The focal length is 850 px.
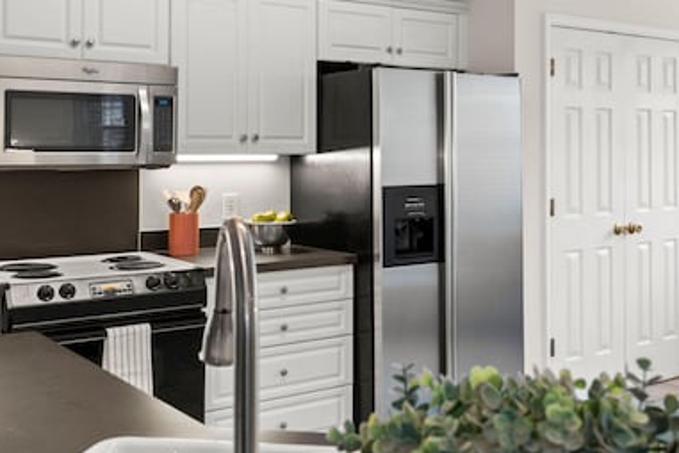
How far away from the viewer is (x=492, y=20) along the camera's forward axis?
15.3 feet

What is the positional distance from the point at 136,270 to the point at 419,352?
139cm

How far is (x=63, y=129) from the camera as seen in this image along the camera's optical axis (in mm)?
3549

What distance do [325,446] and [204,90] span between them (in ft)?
8.88

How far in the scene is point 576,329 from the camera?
4916mm

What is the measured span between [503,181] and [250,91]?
1.32 meters

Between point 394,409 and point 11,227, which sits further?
point 11,227

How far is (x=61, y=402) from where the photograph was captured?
5.76 ft

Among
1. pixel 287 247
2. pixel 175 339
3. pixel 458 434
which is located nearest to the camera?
pixel 458 434

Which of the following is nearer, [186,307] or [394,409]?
[394,409]

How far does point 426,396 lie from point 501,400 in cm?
10

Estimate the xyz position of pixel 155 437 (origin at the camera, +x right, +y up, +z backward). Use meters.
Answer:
(-0.32, -0.37, -1.53)

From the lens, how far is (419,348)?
160 inches

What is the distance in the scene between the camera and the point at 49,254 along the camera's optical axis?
3.96 m

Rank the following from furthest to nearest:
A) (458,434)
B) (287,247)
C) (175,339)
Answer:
(287,247) → (175,339) → (458,434)

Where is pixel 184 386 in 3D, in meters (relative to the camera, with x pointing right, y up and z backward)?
(-0.63, -0.64, -3.53)

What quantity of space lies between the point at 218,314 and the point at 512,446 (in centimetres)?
39

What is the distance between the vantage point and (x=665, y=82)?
5.32 meters

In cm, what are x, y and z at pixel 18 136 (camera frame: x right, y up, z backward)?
(-128, 36, -345)

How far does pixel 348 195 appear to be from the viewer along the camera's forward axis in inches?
161

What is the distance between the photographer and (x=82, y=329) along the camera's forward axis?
130 inches

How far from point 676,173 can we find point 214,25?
10.4 feet

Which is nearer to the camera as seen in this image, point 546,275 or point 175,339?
point 175,339
